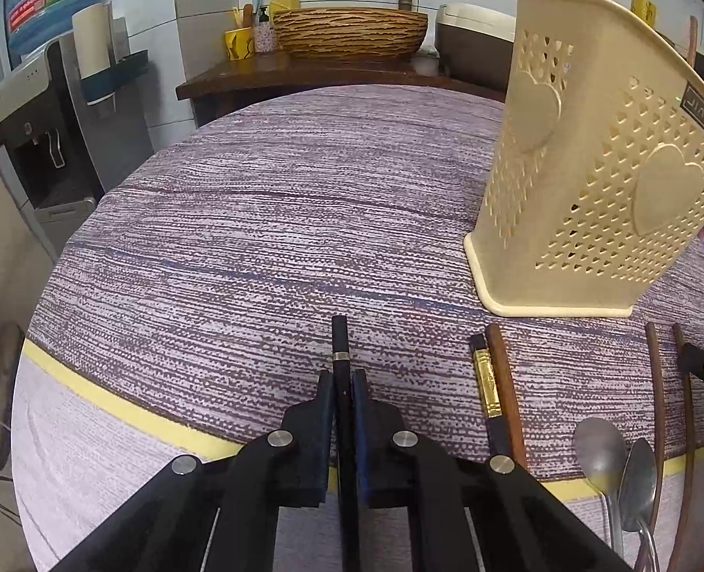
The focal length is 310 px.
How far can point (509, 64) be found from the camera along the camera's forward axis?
0.46 meters

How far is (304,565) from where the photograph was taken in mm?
80

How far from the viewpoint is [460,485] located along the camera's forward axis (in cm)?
5.9

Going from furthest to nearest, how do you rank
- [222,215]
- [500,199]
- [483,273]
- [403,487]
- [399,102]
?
[399,102] → [222,215] → [483,273] → [500,199] → [403,487]

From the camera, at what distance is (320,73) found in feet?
1.76

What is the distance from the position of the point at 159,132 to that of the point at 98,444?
2.934ft

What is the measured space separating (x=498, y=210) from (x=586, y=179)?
5.7cm

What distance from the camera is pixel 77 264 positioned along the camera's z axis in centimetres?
16.7

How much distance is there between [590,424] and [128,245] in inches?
11.98

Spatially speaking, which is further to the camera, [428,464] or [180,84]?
[180,84]

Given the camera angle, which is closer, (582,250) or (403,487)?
(403,487)

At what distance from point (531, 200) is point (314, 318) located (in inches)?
4.41

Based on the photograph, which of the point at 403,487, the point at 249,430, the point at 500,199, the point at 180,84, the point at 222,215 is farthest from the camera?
the point at 180,84

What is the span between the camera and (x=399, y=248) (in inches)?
7.13

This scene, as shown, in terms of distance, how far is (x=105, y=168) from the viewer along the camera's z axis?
53.7cm

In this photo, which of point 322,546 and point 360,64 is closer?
point 322,546

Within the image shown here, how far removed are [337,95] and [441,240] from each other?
0.31m

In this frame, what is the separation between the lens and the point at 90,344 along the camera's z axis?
131 mm

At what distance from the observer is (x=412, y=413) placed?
0.12 m

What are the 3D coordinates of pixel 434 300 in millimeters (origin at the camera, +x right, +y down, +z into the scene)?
(43, 7, 158)

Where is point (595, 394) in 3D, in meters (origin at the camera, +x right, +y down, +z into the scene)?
(0.132, 0.056, 0.123)

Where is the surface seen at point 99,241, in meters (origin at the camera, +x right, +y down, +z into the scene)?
(-0.195, -0.038, 0.182)

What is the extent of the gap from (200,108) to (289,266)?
0.75m
